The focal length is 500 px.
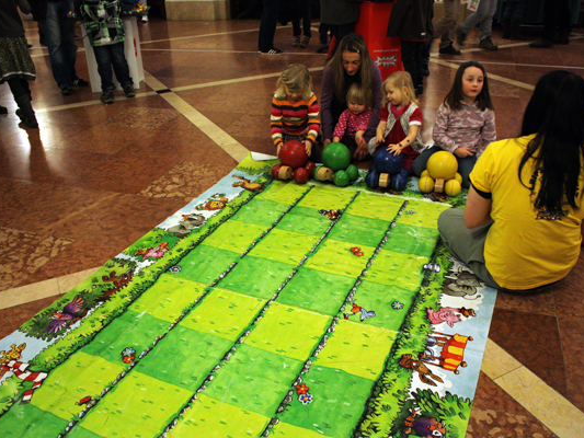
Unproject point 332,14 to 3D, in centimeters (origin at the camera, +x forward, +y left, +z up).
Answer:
(602, -49, 246)

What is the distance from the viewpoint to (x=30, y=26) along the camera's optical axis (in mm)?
12873

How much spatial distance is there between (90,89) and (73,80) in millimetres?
343

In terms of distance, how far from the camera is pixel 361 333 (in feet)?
8.88

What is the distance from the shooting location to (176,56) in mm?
9235

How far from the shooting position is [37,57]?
9263mm

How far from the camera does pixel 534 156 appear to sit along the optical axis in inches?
100.0

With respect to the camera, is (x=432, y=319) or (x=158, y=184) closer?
(x=432, y=319)

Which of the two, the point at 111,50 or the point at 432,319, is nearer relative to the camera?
the point at 432,319

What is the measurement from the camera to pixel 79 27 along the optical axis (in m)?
12.5

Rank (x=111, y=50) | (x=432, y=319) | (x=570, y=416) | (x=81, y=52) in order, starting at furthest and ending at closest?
(x=81, y=52)
(x=111, y=50)
(x=432, y=319)
(x=570, y=416)

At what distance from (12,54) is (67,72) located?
1.55m

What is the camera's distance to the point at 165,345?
268 centimetres

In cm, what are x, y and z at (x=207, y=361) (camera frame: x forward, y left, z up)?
(257, 43, -73)

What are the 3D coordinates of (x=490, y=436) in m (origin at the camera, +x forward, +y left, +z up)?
(2.16, -0.86, -0.94)

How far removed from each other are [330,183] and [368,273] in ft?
4.59

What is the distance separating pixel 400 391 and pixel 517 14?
9.67 metres

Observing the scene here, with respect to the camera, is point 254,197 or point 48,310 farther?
point 254,197

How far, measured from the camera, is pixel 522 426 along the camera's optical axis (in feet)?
7.18

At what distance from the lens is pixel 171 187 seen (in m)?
4.38

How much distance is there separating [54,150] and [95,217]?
172cm

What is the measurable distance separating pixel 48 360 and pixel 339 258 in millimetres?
1806

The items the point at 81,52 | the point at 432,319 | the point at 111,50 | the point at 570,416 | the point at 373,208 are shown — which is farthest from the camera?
the point at 81,52
